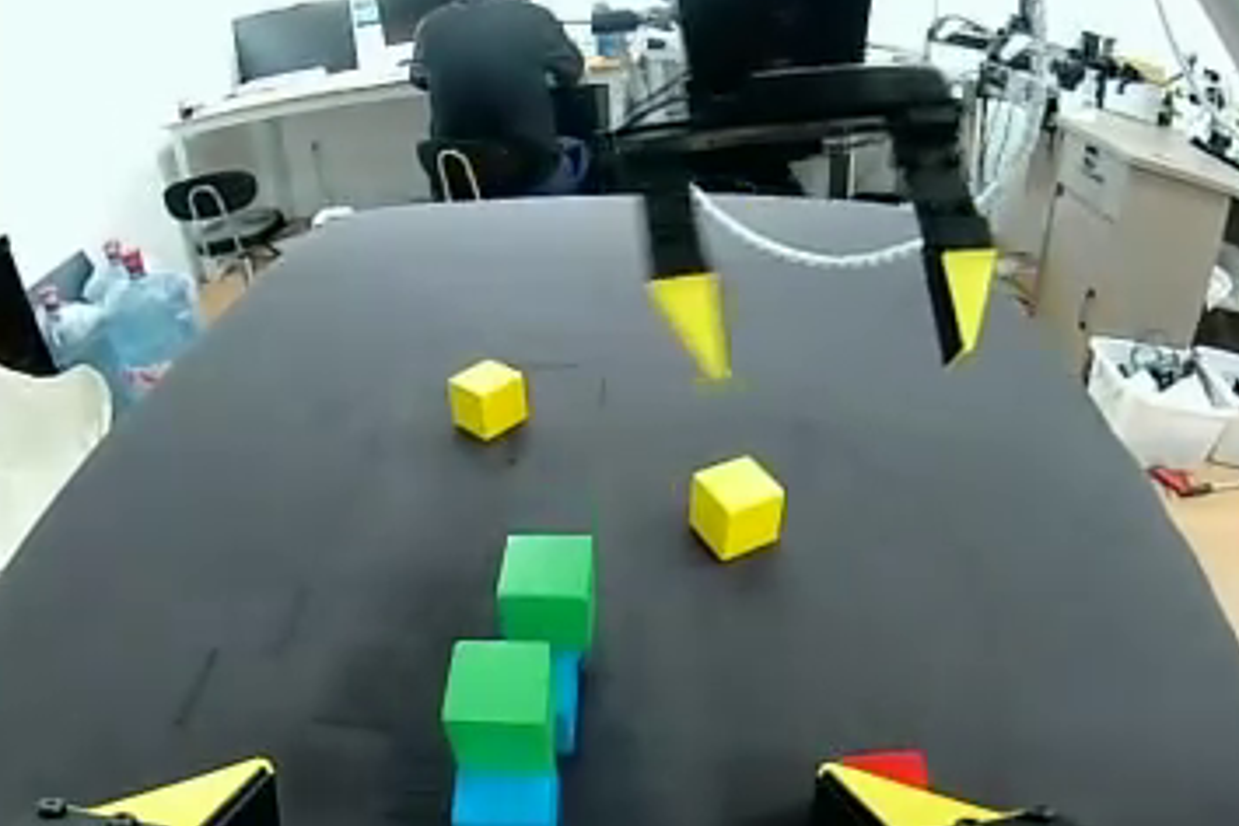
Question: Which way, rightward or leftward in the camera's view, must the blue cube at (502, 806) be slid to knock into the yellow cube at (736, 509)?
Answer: rightward

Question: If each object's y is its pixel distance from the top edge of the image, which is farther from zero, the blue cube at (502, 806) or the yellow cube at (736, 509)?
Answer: the blue cube

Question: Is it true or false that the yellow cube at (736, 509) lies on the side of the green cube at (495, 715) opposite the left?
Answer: true

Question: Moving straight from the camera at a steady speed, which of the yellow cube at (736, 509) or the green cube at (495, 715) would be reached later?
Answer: the yellow cube

